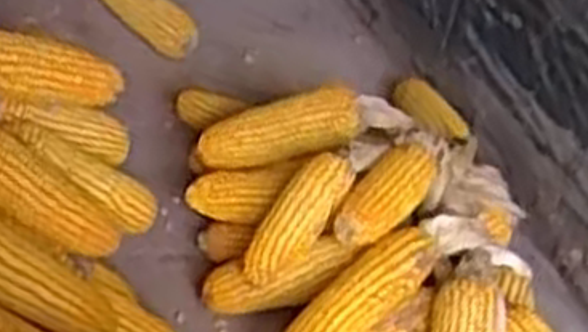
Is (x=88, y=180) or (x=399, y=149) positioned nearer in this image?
(x=88, y=180)

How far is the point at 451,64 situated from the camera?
4.715 ft

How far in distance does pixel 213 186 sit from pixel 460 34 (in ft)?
1.266

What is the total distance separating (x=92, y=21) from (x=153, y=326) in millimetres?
610

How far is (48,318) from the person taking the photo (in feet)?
3.042

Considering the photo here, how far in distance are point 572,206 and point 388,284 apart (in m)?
0.257

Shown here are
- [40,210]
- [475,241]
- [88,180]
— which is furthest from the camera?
[475,241]

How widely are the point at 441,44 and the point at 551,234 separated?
299 mm

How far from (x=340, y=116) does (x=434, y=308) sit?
24.0 cm

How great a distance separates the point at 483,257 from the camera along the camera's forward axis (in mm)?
1134

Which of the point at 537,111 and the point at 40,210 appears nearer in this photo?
the point at 40,210

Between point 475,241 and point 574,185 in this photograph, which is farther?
point 574,185

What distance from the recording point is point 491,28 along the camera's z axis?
133.8 centimetres

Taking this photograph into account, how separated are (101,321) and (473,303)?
0.351m

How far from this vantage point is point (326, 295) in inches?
43.70

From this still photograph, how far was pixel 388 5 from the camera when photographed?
159.1 centimetres

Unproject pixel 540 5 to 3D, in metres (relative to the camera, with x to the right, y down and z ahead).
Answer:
(0.253, -0.164, 1.237)

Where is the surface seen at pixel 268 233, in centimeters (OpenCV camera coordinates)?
(-2.5, 6.5, 113.3)

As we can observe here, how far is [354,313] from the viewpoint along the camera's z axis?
110.6cm

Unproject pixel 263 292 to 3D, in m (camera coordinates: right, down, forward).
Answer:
(-0.030, 0.126, 1.159)

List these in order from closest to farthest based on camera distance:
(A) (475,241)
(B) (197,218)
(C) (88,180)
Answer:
(C) (88,180), (A) (475,241), (B) (197,218)

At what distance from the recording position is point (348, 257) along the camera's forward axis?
1.154 meters

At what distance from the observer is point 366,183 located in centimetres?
115.9
